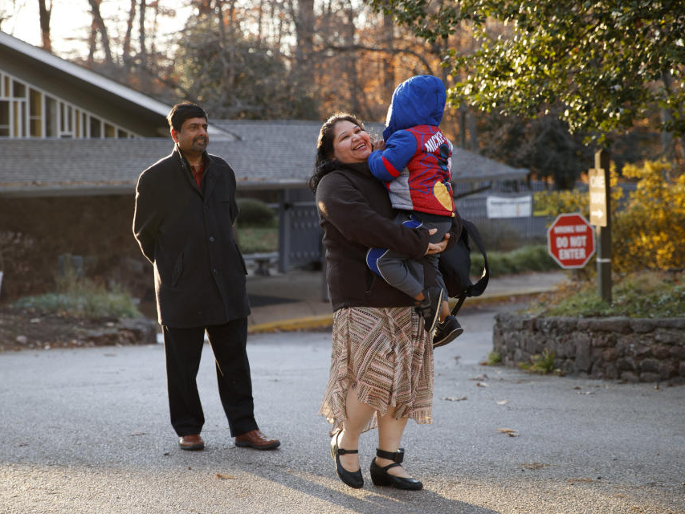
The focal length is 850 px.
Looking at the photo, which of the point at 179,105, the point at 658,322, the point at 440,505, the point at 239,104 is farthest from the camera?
the point at 239,104

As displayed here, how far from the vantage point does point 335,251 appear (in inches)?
159

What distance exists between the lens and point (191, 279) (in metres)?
4.75

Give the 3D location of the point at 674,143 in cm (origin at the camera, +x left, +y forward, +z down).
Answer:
(-759, 1966, -260)

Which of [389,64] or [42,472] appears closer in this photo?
[42,472]

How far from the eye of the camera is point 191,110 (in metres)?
4.71

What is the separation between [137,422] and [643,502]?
330cm

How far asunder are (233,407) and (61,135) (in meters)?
12.2

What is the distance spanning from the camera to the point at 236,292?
482cm

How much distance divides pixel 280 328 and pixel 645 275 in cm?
676

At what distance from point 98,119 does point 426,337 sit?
13.3 m

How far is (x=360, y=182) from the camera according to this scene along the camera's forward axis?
3.97 m

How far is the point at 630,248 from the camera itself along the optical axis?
43.5 ft

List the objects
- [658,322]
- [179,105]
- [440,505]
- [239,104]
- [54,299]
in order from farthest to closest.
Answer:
[239,104]
[54,299]
[658,322]
[179,105]
[440,505]

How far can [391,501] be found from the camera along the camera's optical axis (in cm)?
391

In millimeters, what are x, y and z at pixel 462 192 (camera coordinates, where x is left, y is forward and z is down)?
(-3434, 24528, -1856)

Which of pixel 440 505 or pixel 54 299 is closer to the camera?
pixel 440 505

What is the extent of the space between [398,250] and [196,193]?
5.00 ft

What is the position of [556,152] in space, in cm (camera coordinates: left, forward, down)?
(-717, 2865, -348)

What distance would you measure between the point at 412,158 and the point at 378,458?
1453 millimetres

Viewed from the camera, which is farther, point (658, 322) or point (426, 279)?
point (658, 322)

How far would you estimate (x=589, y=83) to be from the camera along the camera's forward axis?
7.56 m

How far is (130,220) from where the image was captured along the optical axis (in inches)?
651
